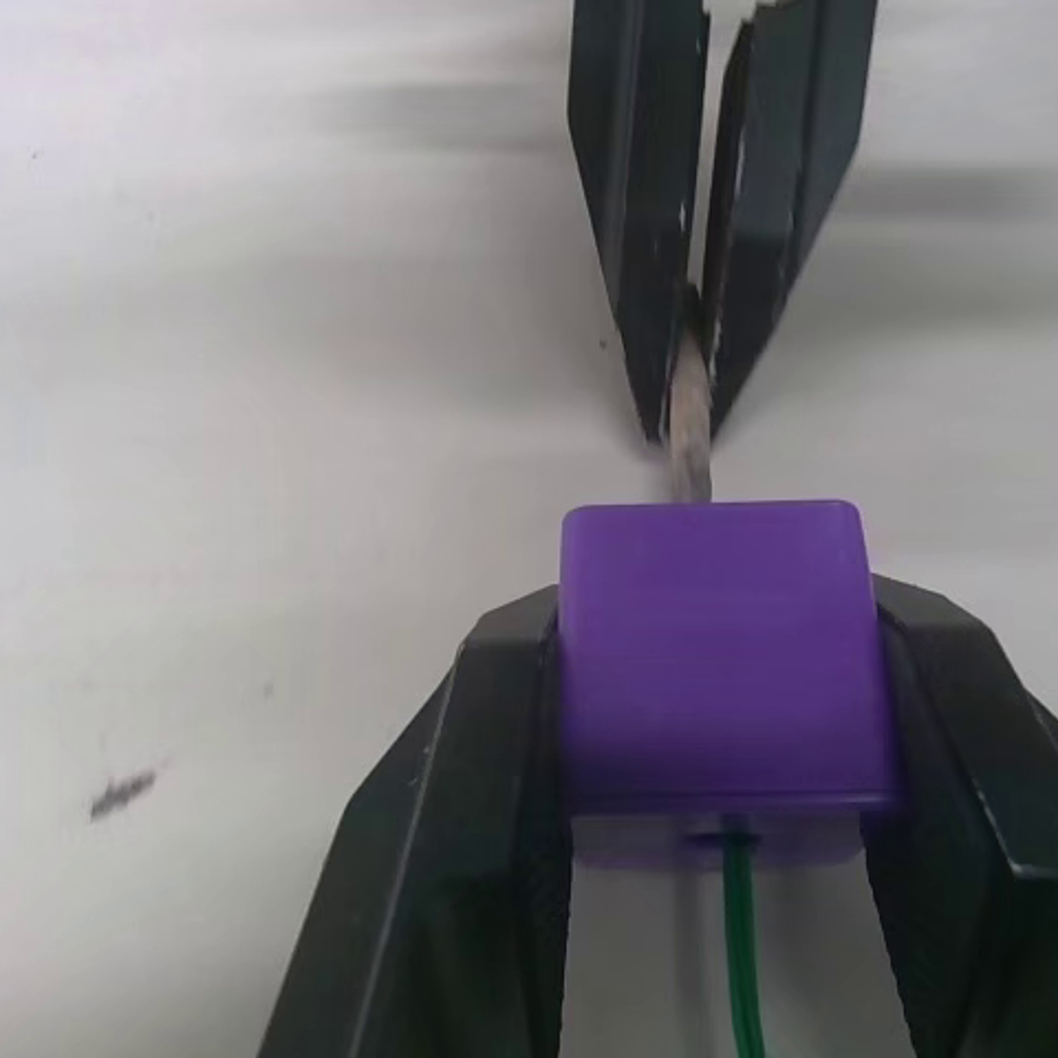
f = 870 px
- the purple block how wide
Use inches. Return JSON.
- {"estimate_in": 1.1}
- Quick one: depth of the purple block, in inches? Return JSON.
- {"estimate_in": 3.0}
